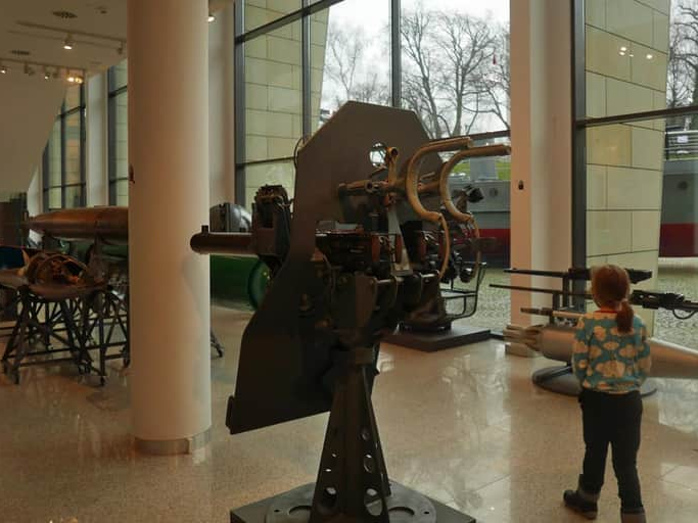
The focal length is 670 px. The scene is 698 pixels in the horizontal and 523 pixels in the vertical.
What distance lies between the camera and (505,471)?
10.2 feet

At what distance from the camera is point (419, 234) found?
2304 mm

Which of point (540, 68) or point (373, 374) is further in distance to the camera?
point (540, 68)

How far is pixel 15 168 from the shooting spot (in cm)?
1142

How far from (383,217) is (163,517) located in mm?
1522

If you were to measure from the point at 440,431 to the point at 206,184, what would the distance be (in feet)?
6.11

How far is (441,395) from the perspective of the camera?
4.46m

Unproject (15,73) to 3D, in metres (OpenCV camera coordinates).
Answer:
(-5.02, -2.84, 10.14)

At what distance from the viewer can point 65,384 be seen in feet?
16.2

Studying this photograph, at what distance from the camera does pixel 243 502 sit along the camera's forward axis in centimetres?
280

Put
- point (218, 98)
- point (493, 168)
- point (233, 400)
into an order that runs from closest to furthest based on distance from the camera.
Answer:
1. point (233, 400)
2. point (493, 168)
3. point (218, 98)

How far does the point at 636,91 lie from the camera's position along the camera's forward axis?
218 inches

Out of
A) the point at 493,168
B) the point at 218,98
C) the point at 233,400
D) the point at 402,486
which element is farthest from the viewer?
the point at 218,98

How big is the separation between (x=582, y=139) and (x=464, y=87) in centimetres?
159

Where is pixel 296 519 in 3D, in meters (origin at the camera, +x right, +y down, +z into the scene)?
(-0.19, 0.93, 2.41)

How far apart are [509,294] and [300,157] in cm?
485

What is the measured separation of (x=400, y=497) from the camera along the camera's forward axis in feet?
8.31

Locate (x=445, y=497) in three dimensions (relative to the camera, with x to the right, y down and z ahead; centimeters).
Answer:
(41, 101, 283)

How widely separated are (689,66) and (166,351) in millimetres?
4519

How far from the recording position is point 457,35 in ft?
22.9

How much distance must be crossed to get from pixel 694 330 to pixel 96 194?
463 inches

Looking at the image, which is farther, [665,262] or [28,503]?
[665,262]

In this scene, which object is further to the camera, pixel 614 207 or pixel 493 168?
pixel 493 168
